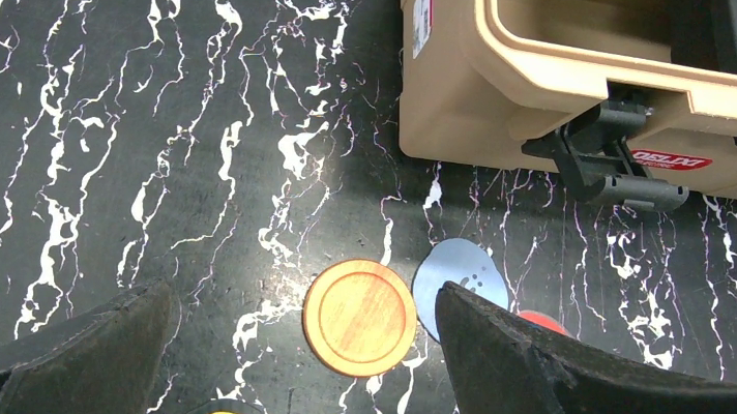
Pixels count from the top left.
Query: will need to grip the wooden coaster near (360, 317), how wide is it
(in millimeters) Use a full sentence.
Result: For the wooden coaster near (360, 317), the width is 90mm.
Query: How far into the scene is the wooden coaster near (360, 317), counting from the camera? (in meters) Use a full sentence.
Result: In this image, the depth of the wooden coaster near (360, 317) is roughly 0.346m.
